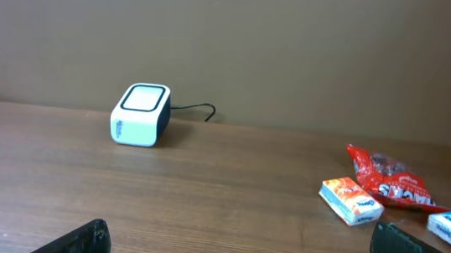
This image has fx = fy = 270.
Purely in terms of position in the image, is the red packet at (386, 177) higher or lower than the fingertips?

higher

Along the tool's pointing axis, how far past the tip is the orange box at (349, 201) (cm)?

about 22.1cm

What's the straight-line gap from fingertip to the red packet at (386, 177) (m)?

about 0.386m

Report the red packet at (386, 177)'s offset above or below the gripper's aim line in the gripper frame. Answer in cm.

15.9cm down

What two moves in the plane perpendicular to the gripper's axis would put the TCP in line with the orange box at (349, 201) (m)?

0.145m to the right, 0.162m down

